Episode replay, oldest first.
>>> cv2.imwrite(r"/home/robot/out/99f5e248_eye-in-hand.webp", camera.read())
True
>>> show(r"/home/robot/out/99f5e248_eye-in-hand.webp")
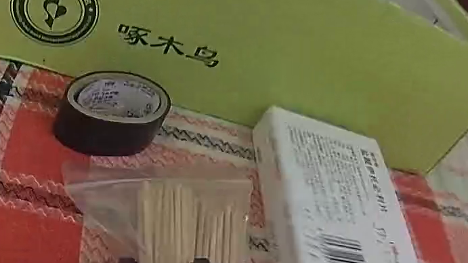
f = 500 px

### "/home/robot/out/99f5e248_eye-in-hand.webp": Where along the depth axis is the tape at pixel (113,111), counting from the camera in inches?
7.5 inches

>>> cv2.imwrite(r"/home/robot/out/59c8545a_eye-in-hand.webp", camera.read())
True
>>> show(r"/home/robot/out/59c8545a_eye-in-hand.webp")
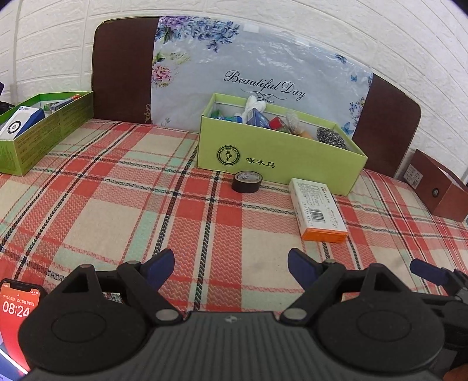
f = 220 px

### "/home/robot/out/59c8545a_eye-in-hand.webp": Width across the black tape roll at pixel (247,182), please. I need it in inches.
1.6 inches

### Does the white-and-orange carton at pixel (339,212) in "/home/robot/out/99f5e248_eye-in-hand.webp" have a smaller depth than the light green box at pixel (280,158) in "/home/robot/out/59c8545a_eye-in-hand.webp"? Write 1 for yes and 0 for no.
1

